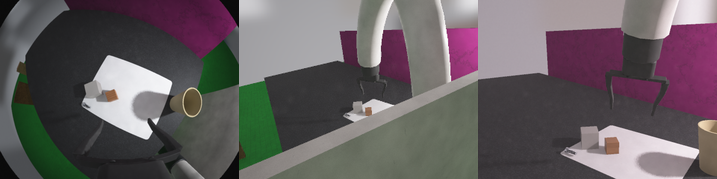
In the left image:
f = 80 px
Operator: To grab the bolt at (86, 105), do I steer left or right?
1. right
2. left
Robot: 2
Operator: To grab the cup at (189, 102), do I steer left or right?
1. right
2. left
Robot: 1
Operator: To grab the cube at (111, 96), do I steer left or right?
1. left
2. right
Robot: 1
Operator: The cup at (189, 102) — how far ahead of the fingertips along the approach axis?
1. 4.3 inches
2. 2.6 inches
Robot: 2
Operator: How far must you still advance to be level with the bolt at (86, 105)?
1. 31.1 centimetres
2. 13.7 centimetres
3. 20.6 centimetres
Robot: 2
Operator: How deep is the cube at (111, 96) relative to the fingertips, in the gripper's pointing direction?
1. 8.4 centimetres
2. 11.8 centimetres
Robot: 2
